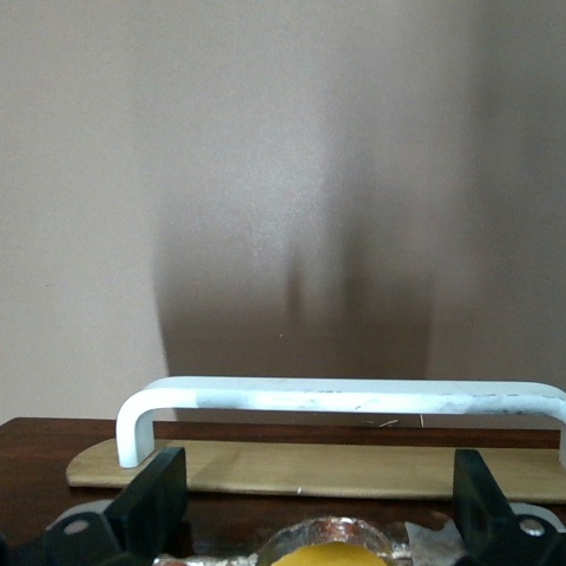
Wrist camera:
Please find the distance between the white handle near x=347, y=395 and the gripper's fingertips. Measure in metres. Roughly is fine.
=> 0.03 metres.
